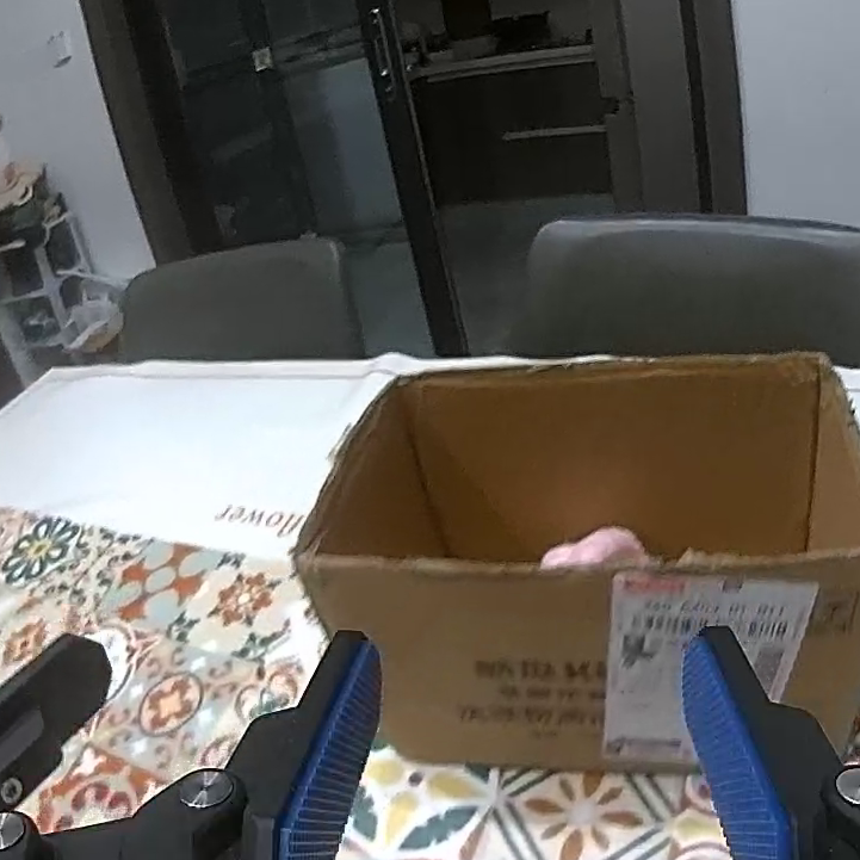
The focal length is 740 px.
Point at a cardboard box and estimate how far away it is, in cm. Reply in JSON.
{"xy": [741, 466], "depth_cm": 38.1}
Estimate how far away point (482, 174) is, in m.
3.38
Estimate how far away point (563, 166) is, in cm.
324.0
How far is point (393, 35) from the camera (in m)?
1.39
